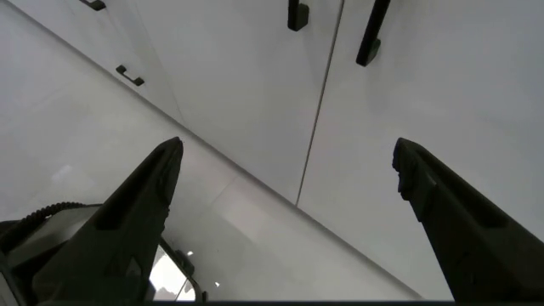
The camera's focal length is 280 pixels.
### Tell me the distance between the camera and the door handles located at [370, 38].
About 226 mm

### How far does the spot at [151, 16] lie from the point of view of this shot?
About 496 mm

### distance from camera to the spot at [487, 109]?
About 223 mm

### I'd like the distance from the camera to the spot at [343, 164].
About 424 mm

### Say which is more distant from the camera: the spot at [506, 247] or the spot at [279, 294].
The spot at [279, 294]

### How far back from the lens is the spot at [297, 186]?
About 602 mm

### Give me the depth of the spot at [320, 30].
About 280 mm

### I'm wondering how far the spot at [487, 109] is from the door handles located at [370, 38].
About 112 mm

